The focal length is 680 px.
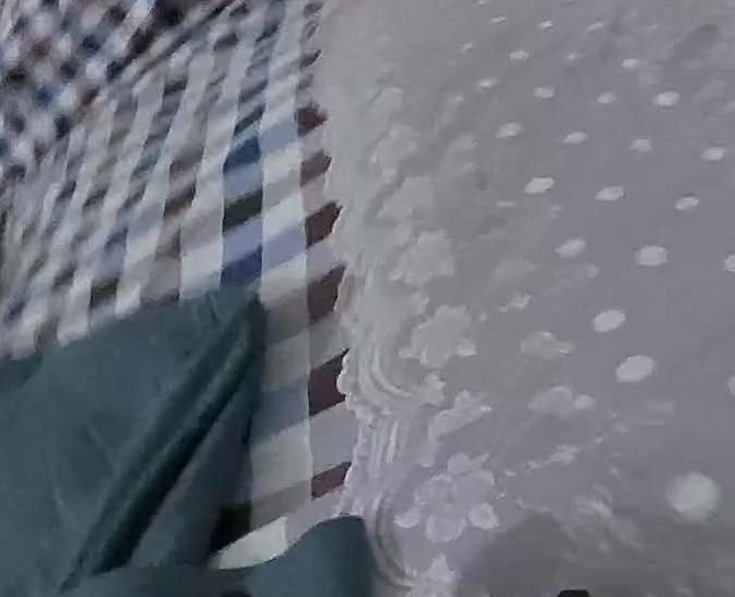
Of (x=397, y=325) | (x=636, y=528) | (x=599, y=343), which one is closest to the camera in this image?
(x=636, y=528)

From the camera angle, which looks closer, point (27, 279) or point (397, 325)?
point (397, 325)

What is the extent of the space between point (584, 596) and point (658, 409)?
0.186ft

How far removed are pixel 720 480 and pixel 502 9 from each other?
32.8 cm

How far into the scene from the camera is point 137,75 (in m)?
0.72

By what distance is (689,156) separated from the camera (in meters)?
0.22

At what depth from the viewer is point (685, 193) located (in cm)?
21.2

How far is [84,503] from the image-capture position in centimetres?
24.4

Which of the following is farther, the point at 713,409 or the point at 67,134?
the point at 67,134

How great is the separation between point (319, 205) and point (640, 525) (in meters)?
0.23

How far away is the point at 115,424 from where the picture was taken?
26.6 centimetres

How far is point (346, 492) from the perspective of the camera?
18.1 centimetres

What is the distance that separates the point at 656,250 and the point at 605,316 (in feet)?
0.11

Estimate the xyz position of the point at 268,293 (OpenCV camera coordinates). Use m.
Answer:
(-0.043, -0.003, 0.296)

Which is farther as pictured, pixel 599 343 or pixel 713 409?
pixel 599 343

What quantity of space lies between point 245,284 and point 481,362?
0.466ft

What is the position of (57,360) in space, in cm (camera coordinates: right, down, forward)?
(-17.0, 2.8, 34.3)

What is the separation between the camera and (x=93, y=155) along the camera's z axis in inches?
22.52

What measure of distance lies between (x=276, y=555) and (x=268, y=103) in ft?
1.09

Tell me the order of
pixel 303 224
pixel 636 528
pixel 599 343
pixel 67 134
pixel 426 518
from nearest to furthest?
pixel 636 528
pixel 426 518
pixel 599 343
pixel 303 224
pixel 67 134

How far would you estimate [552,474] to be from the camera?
0.15 meters

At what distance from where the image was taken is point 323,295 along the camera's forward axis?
10.71 inches

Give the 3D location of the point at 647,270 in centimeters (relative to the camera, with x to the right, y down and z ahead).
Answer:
(8.6, -1.1, 19.7)
